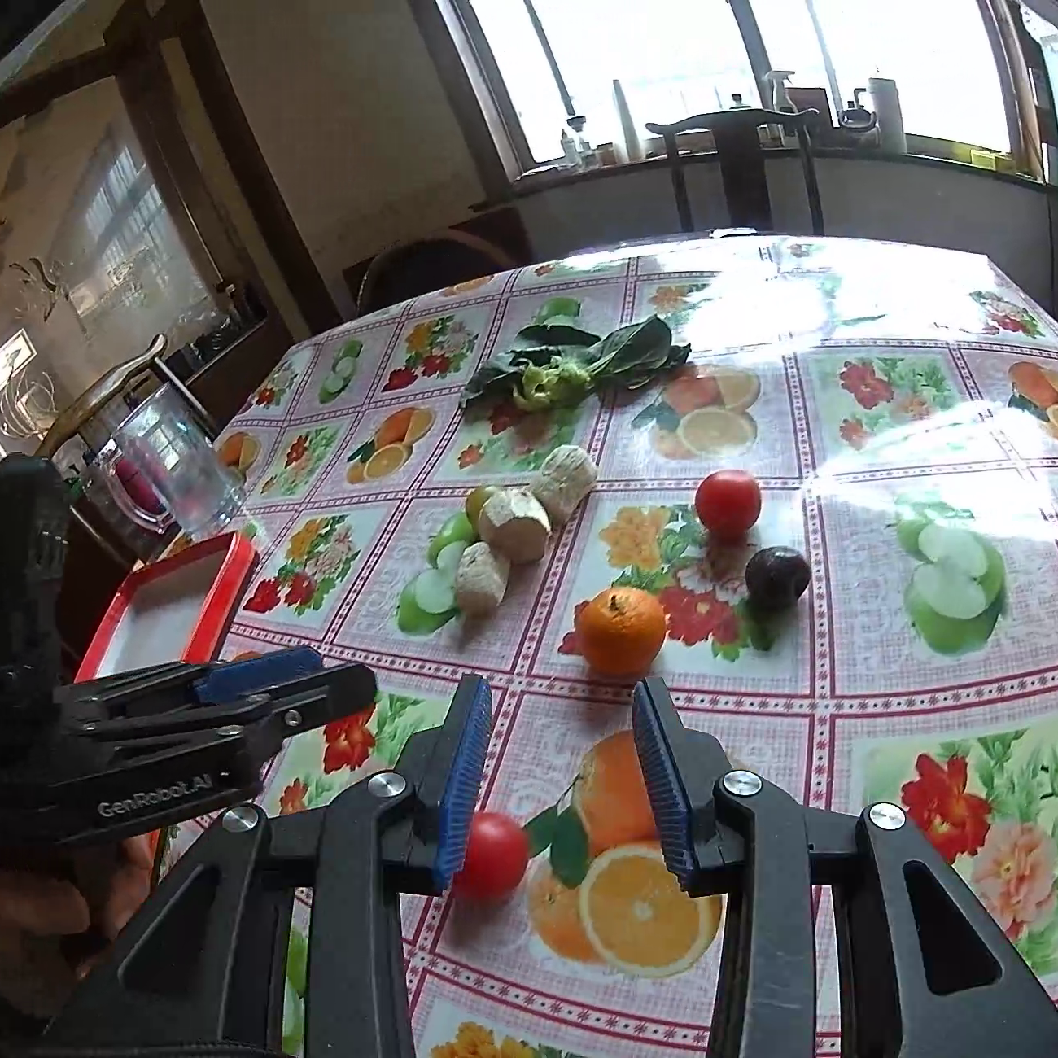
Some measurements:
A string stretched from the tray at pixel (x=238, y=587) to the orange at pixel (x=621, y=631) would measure 29 cm.
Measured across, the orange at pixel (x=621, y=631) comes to 4 cm.
